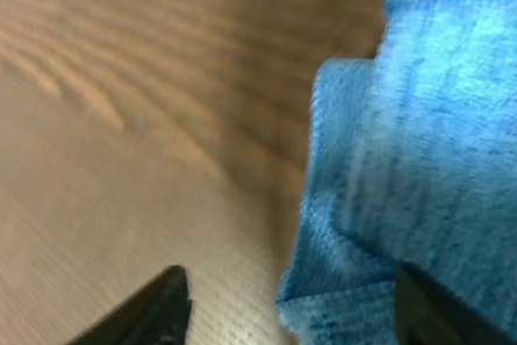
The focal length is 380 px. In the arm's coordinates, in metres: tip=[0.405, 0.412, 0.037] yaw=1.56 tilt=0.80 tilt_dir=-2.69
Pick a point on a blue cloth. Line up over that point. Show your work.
Blue cloth: pixel (483, 167)
Going straight down, the gripper lands at: (314, 289)
Gap right in the picture ≈ 0.050 m
Gap up in the picture ≈ 0.034 m
Picture right, in the arm's axes = (cos(yaw), sin(yaw)) = (cos(1.56), sin(1.56)) = (0.011, 1.000)
Picture up, in the arm's axes = (-sin(yaw), cos(yaw)) = (-1.000, 0.011)
Move = gap right * picture right + gap up * picture up = 0.050 * (0.011, 1.000) + 0.034 * (-1.000, 0.011) = (-0.033, 0.050) m
New position = tip + move = (0.405, 0.412) + (-0.033, 0.050) = (0.372, 0.462) m
Length of the move = sqrt((-0.033)^2 + 0.050^2) = 0.060 m
Lined up before moving (within 0.02 m)? 0.060 >= 0.02, so no
